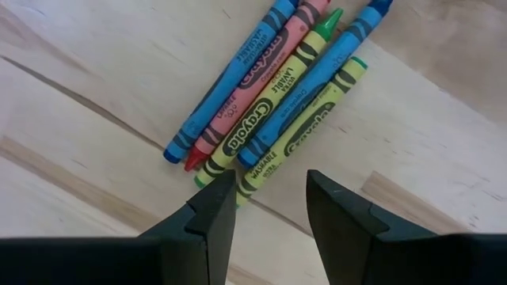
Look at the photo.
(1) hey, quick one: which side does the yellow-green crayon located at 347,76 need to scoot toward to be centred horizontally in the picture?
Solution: left
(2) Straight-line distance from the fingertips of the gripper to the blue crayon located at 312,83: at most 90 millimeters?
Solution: yep
